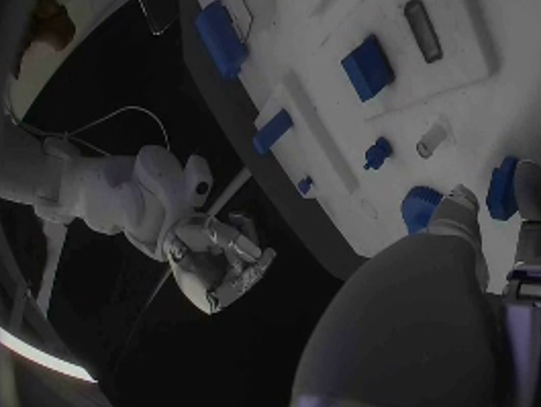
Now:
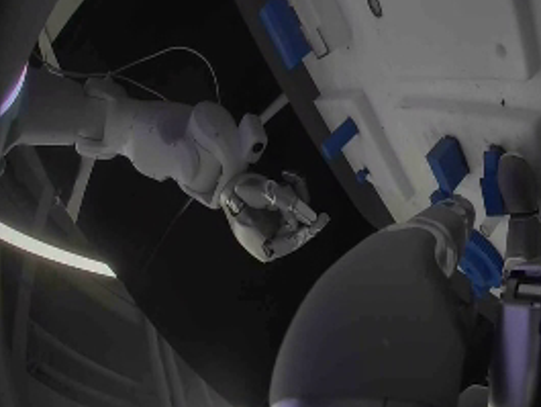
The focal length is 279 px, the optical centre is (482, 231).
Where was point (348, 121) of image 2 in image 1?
[280, 114]
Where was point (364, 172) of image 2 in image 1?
[306, 183]
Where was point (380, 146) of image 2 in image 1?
[313, 127]
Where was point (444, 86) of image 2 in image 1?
out of view
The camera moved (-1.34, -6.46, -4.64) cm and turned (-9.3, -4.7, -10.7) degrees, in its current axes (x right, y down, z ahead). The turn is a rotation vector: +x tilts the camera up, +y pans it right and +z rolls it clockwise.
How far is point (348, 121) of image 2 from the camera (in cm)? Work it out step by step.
In image 1: (280, 114)
Lens distortion: too large to triangulate
Estimated depth: about 24.4 cm
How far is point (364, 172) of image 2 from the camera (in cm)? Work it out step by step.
In image 1: (306, 183)
Lens distortion: too large to triangulate
Estimated depth: about 31.5 cm
